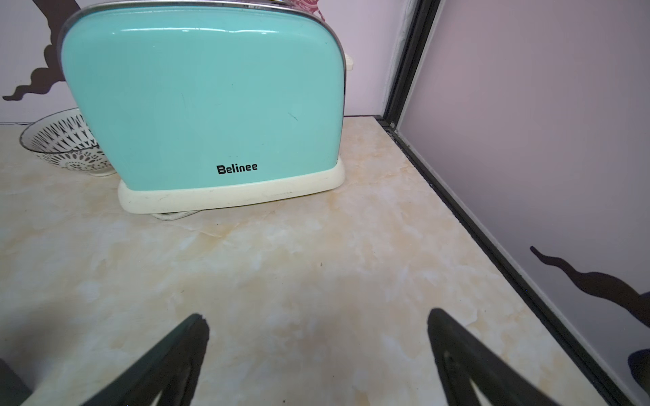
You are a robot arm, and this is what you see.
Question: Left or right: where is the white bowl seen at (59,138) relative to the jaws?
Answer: Left, judging by the image.

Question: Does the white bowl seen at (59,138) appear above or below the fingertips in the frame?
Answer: In the frame, the white bowl seen at (59,138) is above the fingertips.

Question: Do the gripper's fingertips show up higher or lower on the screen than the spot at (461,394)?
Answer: The gripper's fingertips are higher in the image.

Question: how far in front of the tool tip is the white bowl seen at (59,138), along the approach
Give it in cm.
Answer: The white bowl seen at (59,138) is 23.9 cm ahead.

